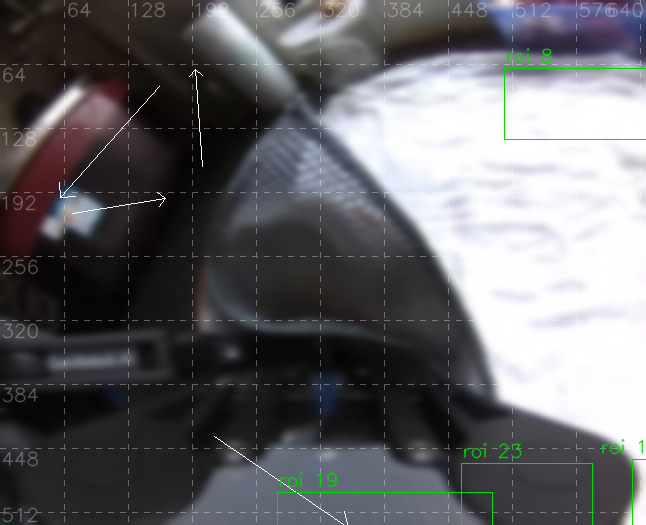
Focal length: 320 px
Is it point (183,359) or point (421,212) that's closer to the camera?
point (183,359)

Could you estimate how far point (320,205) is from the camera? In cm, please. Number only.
8.1

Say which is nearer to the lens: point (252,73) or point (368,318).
point (368,318)

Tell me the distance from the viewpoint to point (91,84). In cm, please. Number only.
29.4

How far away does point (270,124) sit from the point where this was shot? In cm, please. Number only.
38.3

